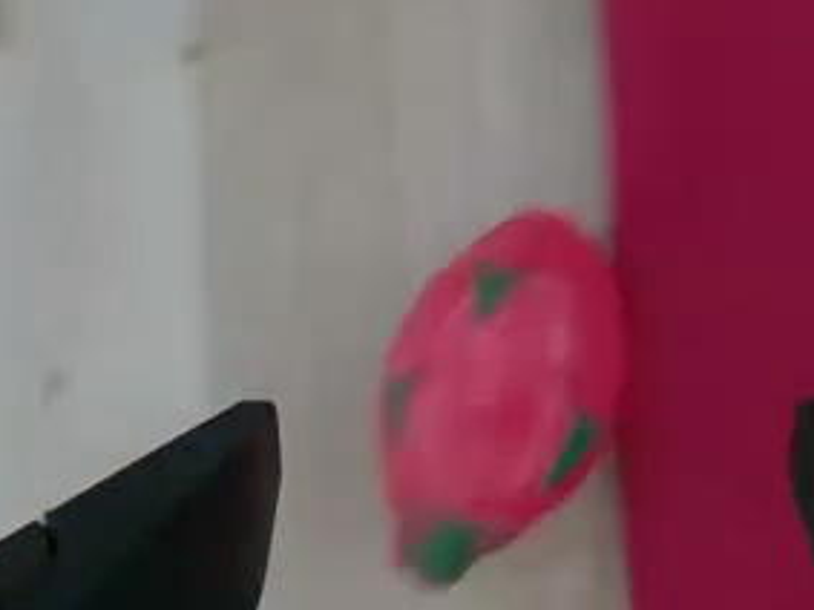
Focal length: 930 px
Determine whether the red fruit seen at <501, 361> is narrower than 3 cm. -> No.
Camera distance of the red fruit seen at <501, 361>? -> 16.6 cm.
